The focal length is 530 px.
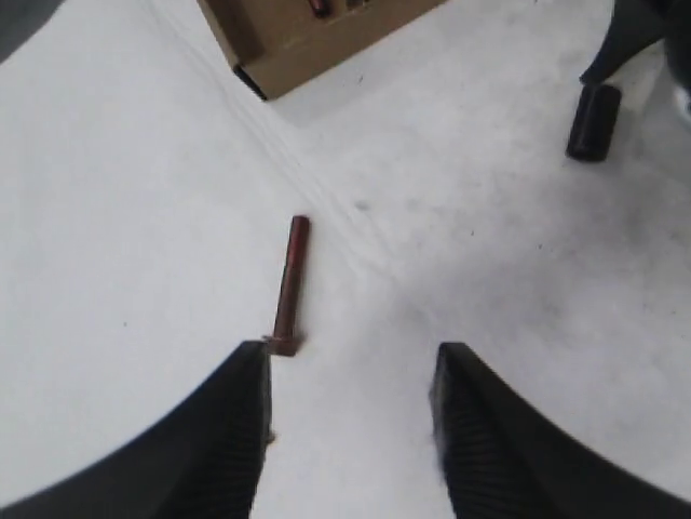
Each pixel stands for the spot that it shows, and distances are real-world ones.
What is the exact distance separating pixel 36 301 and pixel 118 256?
6.0 centimetres

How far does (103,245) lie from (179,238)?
0.052 m

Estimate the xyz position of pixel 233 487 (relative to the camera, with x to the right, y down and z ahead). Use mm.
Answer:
(-19, 42, 90)

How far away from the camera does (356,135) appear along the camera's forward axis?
294 millimetres

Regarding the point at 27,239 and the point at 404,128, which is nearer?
the point at 404,128

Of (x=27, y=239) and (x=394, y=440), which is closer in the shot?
(x=394, y=440)

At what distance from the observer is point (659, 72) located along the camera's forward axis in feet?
0.846

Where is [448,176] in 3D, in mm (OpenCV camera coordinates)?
(53, -31, 274)

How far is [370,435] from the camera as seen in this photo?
255 millimetres

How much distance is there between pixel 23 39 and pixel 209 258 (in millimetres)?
234

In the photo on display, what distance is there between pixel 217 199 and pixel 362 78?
4.25 inches

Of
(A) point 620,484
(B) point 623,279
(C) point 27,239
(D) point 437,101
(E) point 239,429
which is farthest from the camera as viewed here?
(C) point 27,239

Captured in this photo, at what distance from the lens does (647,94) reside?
25.7cm

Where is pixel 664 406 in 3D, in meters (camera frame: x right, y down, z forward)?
(0.133, 0.071, 0.226)

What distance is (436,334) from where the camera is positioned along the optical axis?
0.257 meters

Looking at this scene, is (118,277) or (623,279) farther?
(118,277)

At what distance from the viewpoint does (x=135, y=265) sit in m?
0.313

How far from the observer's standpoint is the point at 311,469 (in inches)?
10.19

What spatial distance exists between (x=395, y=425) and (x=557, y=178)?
14.1 cm

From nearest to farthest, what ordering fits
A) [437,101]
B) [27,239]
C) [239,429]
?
[239,429] < [437,101] < [27,239]

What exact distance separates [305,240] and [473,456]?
20.1 centimetres

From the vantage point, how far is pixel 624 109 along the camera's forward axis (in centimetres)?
25.8

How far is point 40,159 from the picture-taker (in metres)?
0.352
